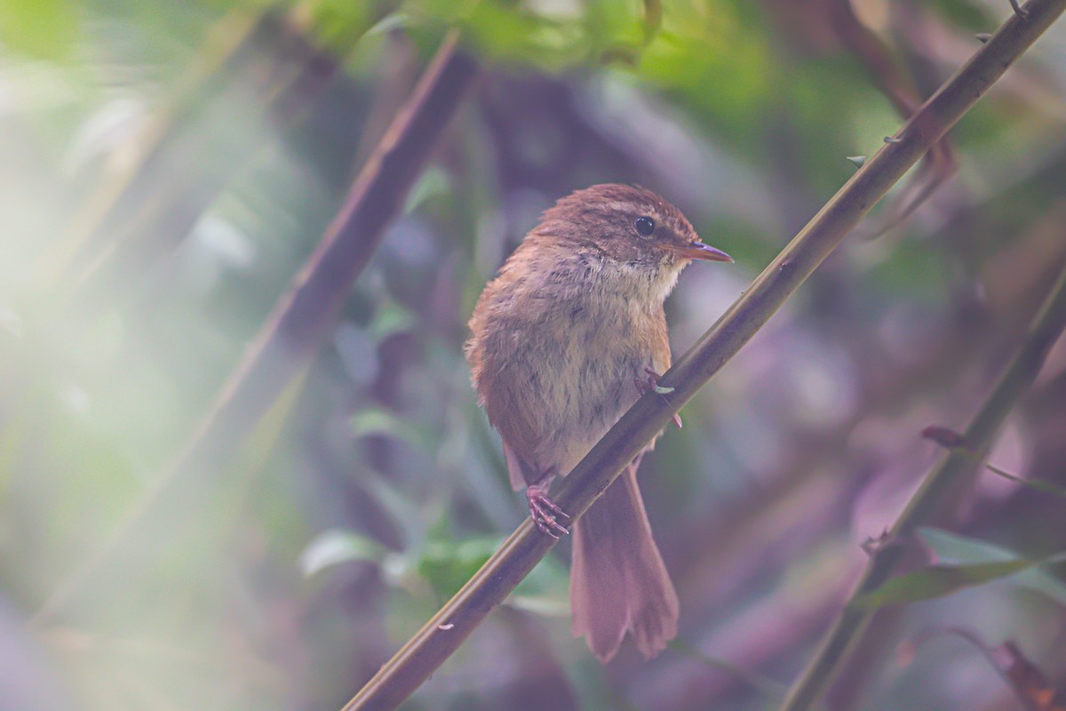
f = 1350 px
the small brown bird at pixel 584,386 grasp width	48 mm
more remote of the green leaf at pixel 939,582 and the small brown bird at pixel 584,386	the small brown bird
est. distance the small brown bird at pixel 584,386 to the green leaf at pixel 939,582	99 mm
